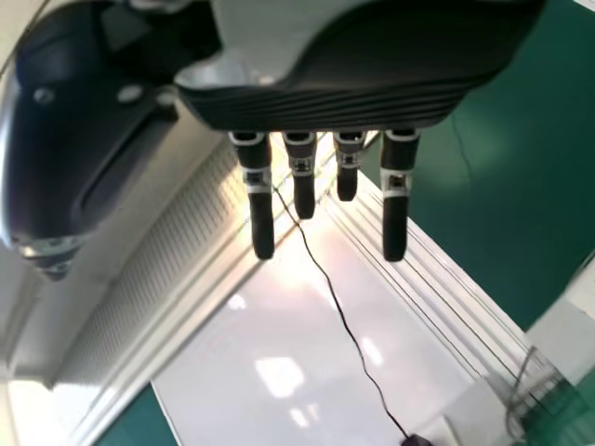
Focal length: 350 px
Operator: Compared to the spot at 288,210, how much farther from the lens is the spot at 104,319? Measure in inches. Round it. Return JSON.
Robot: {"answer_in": 7}
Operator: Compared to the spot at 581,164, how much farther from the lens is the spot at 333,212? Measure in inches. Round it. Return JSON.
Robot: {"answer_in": 9}
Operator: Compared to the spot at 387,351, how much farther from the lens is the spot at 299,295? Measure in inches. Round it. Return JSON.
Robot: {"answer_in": 4}
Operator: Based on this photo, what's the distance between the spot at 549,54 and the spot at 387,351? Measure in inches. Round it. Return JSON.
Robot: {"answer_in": 26}
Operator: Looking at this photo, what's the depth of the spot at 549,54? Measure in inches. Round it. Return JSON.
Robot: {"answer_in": 22}
